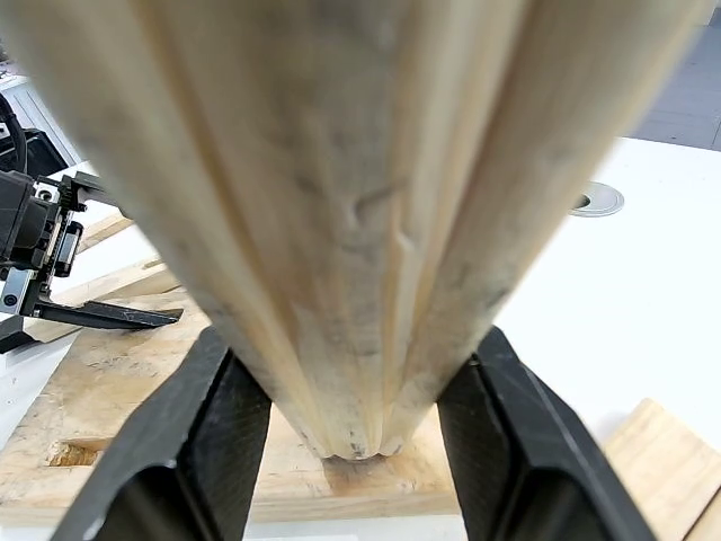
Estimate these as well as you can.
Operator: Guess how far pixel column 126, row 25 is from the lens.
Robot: 2.9 centimetres.
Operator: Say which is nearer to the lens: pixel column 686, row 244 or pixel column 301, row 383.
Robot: Pixel column 301, row 383.
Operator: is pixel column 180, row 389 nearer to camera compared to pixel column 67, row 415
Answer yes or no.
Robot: Yes.
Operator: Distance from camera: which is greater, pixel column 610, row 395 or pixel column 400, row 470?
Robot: Pixel column 610, row 395.
